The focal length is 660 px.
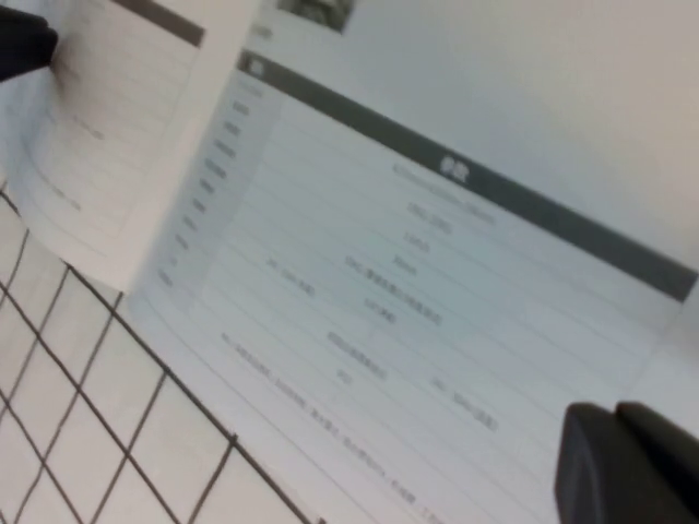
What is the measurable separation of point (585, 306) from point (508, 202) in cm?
3.9

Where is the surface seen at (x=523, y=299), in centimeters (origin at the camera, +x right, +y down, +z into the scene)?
(5.0, 0.7, 19.0)

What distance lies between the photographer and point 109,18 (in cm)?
27.5

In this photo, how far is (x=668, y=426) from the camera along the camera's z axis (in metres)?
0.11

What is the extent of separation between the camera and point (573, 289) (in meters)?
0.18

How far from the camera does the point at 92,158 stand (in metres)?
0.28

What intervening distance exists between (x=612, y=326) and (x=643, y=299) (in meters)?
0.01

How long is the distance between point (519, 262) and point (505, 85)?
0.06 metres

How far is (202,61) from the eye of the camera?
0.27 metres

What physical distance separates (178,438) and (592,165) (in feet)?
0.60

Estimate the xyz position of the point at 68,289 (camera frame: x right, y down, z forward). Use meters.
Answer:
(-0.137, 0.007, 0.329)

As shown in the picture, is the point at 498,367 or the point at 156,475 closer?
the point at 498,367

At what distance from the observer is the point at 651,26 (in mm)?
182

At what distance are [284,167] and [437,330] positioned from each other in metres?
0.09

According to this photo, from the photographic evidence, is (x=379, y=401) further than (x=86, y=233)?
No

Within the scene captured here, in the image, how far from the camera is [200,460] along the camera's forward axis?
25.6cm

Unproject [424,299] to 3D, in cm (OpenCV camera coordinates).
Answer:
(2.4, 0.7, 20.8)

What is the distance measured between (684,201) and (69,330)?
270 mm

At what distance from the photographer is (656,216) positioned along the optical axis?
0.17m

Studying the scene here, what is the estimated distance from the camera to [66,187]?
11.37 inches

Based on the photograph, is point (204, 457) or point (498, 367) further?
point (204, 457)
